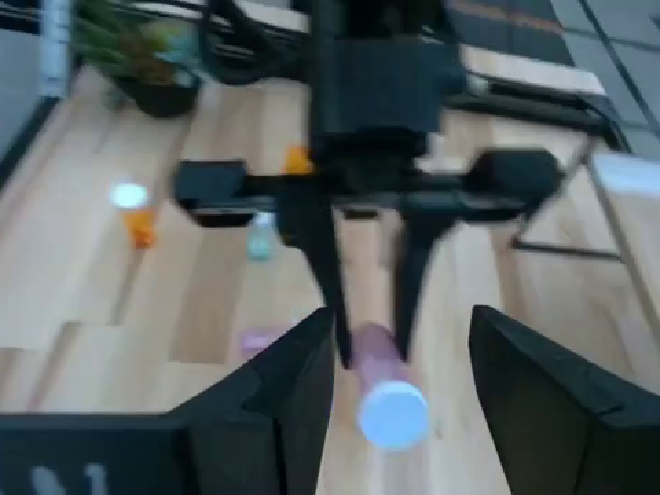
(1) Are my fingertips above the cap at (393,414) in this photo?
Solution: yes
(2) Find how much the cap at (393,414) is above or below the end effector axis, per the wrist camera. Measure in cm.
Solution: down 6.0 cm
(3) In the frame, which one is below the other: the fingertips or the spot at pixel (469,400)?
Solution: the spot at pixel (469,400)
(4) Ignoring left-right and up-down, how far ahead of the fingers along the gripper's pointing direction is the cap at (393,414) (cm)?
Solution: 3.8 cm
